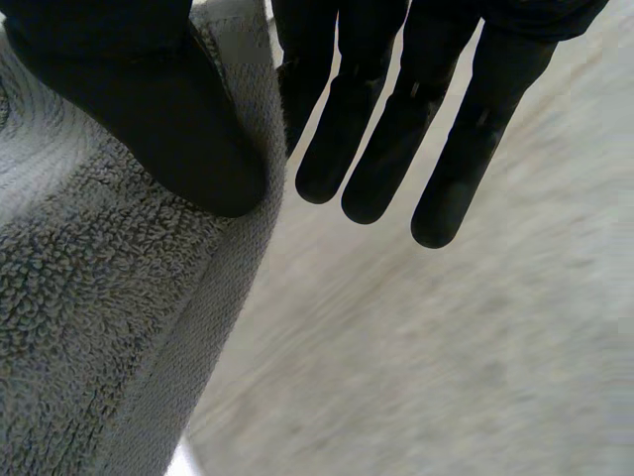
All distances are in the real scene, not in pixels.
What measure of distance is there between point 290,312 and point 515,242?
32.2 cm

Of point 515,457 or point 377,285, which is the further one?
point 377,285

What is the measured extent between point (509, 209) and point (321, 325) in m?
0.300

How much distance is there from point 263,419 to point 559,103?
0.601 meters

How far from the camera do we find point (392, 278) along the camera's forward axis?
0.542 m

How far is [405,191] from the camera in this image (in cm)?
58.0

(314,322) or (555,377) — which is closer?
(555,377)

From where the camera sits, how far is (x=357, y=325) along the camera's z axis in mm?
538

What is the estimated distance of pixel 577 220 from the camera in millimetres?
482

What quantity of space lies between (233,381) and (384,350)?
0.752ft

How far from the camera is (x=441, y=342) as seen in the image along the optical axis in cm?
49.3

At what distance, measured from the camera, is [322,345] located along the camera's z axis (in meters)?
0.546

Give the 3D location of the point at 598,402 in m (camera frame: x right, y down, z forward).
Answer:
(0.307, 0.180, 0.417)

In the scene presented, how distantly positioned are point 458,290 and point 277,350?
0.869ft

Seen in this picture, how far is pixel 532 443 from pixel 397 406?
14.9cm

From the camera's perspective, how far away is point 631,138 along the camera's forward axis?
0.489 m

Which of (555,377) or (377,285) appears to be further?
(377,285)

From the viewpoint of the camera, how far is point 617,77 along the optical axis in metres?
0.519

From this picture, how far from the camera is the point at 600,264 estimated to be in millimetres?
458

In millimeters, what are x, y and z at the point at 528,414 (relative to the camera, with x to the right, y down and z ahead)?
(242, 202, 435)

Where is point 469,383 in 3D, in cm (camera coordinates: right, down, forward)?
(18.7, 17.8, 46.6)
